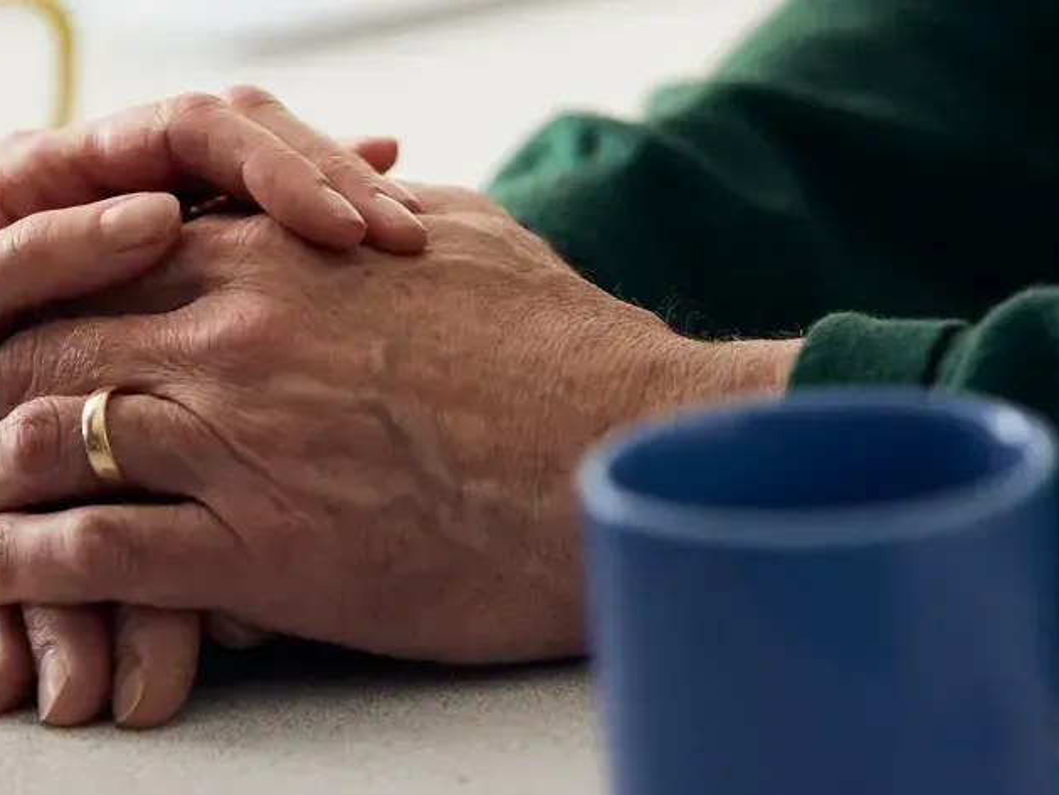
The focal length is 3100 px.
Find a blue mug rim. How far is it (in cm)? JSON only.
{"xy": [824, 520], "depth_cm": 53.1}
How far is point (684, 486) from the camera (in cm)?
56.0
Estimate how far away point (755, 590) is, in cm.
52.9
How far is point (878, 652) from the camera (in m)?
0.530
